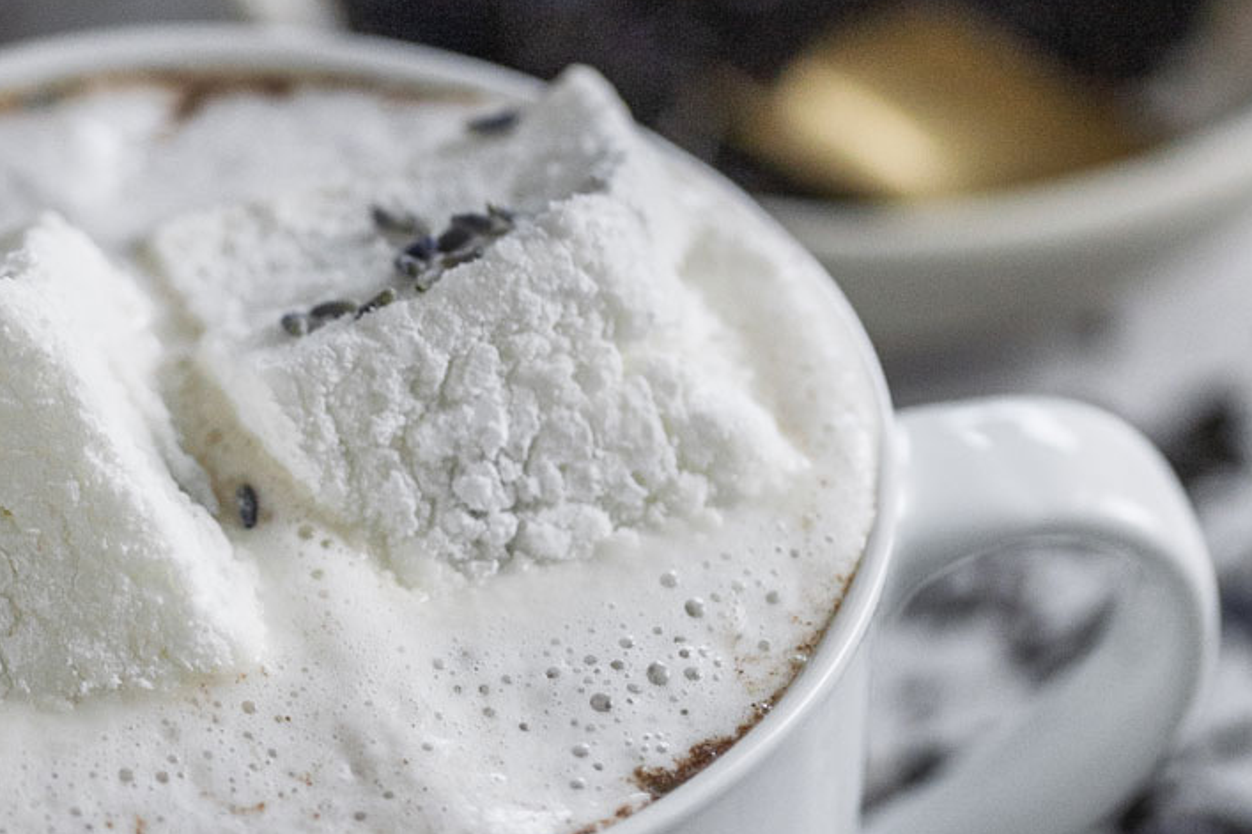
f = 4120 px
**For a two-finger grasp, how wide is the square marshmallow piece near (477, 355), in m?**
0.037 m.

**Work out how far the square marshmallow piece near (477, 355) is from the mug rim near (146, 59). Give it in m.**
0.048 m.

